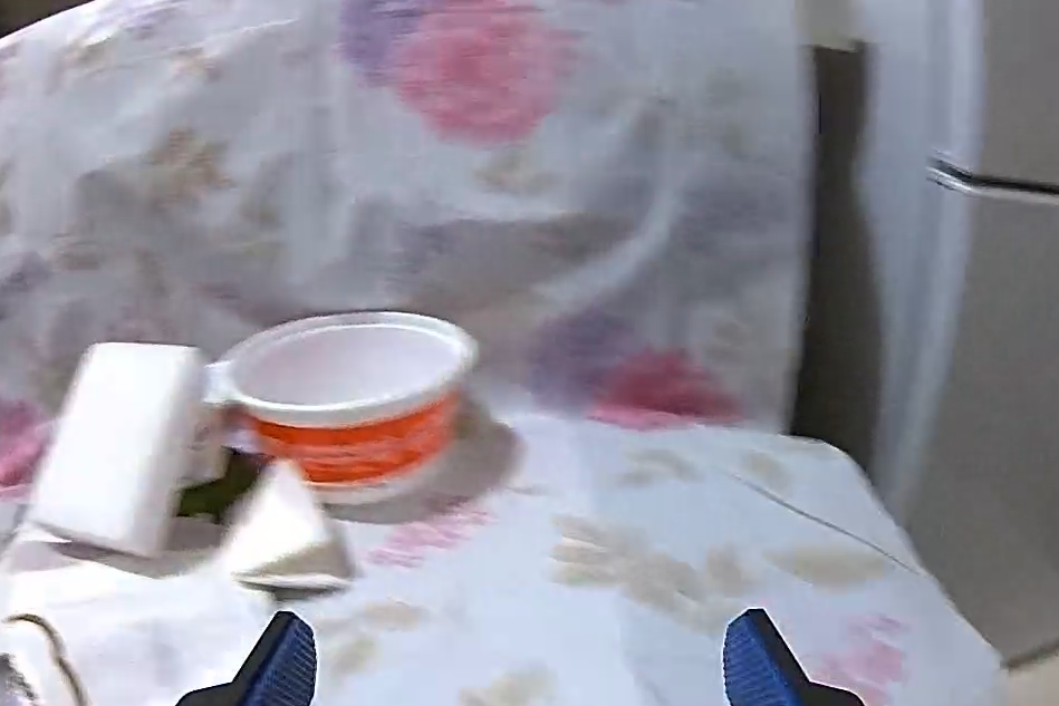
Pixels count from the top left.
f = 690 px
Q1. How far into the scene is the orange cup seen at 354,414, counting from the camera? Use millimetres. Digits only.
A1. 333

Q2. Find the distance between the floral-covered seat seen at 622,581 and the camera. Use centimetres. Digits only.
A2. 31.2

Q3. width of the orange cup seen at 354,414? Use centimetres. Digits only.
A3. 11.8

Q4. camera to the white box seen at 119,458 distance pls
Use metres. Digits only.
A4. 0.283

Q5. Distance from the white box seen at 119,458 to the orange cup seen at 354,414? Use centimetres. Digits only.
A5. 11.8

